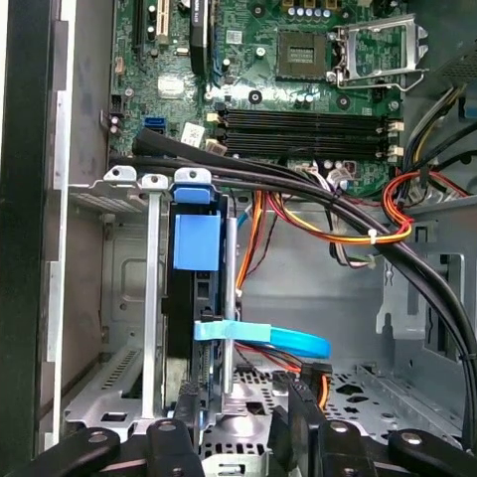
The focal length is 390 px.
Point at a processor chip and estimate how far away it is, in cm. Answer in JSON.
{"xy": [302, 52], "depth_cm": 33.1}
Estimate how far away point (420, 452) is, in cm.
9.6
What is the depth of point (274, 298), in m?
0.345
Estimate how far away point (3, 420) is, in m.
0.165
